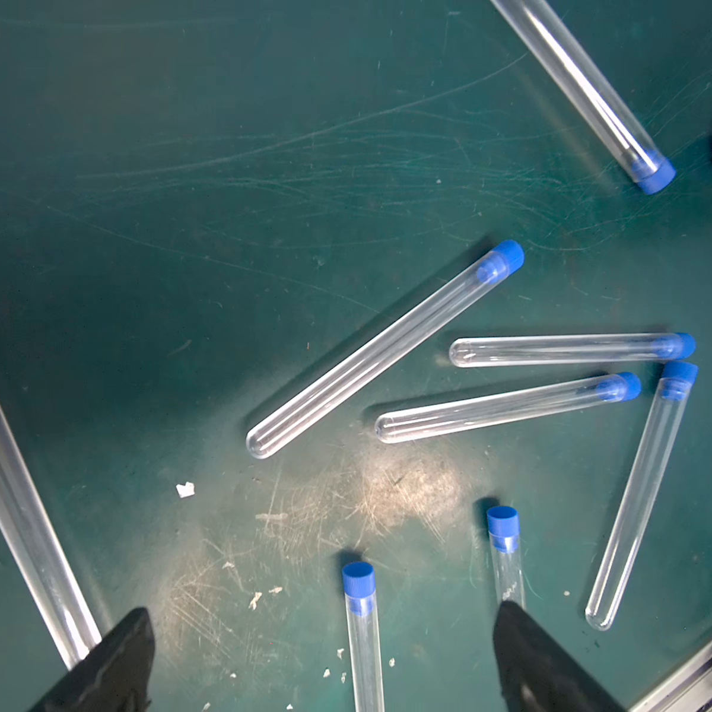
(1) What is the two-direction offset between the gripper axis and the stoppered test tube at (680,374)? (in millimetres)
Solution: Right by 214 mm / down by 20 mm.
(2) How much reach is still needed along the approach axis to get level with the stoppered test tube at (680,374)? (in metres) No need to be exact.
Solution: 0.15 m.
